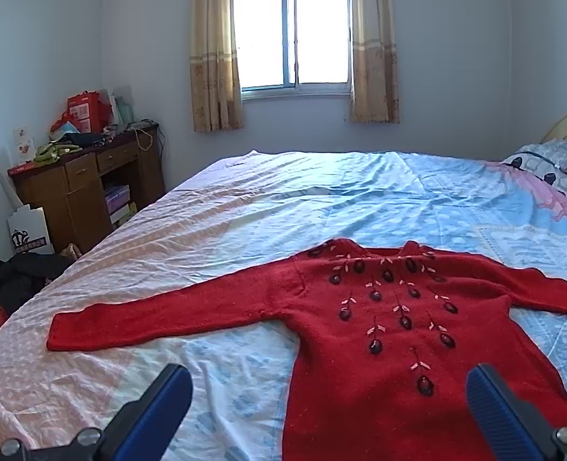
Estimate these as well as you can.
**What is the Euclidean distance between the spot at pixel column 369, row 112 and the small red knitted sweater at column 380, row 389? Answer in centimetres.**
209 cm

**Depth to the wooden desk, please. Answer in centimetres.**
167 cm

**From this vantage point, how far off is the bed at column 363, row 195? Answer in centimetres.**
93 cm

